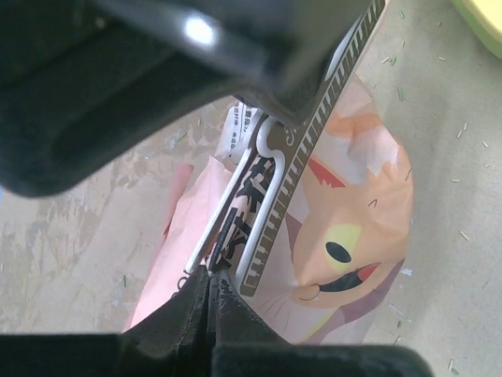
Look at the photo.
Is the litter box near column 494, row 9 less than 30 cm from the gripper's fingertips? Write 1 for yes and 0 for no.
Answer:
1
